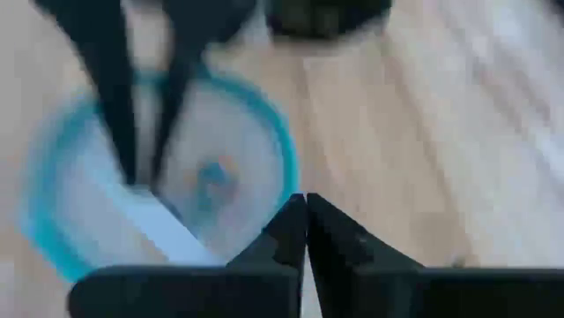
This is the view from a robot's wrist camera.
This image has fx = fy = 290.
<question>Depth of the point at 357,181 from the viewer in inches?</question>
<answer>8.0</answer>
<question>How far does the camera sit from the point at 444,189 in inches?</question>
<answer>8.2</answer>
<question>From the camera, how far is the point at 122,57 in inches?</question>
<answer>4.3</answer>
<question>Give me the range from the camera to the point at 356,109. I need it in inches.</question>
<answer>9.1</answer>
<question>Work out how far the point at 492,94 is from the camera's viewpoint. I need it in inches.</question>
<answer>10.2</answer>
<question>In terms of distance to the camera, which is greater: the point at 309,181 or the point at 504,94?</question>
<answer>point at 504,94</answer>
